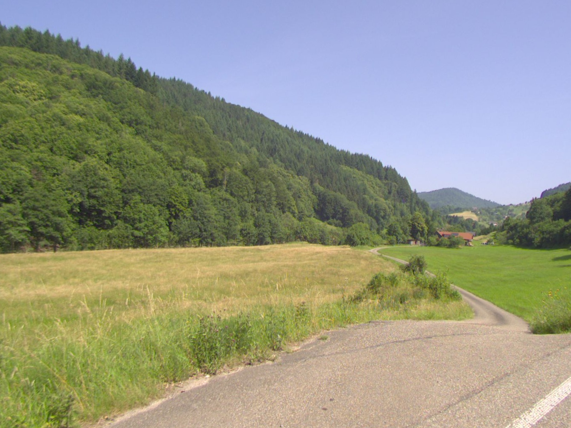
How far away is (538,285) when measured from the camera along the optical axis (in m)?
55.6

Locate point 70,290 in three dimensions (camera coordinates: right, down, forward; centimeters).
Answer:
(-2334, 801, 4522)

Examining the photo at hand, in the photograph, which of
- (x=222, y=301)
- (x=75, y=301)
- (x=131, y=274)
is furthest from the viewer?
(x=131, y=274)

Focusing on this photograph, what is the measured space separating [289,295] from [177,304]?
56.2ft

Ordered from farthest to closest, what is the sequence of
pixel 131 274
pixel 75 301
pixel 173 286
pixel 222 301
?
1. pixel 131 274
2. pixel 173 286
3. pixel 222 301
4. pixel 75 301

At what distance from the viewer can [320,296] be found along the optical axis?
174 ft

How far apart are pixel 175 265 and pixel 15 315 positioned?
4518 cm

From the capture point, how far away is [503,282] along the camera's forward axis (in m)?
66.2

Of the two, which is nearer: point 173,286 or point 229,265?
point 173,286

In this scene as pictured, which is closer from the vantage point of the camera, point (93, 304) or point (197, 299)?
point (93, 304)

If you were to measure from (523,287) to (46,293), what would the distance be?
189ft

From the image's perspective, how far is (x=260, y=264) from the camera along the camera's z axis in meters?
78.8

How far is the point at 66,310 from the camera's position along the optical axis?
36177 millimetres

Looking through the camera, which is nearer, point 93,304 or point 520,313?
point 520,313

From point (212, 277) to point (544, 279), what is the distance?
49.3 meters

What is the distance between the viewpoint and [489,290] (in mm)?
56251

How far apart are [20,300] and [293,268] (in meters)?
43.8

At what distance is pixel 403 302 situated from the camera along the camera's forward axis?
1270 inches

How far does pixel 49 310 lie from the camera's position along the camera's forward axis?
3614cm

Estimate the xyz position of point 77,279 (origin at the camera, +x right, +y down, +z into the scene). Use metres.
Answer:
(-29.59, 8.91, 59.34)

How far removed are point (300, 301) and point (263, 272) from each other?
67.8ft

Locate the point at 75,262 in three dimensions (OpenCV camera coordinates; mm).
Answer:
(-38846, 8556, 77346)

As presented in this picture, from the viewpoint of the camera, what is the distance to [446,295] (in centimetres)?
4057
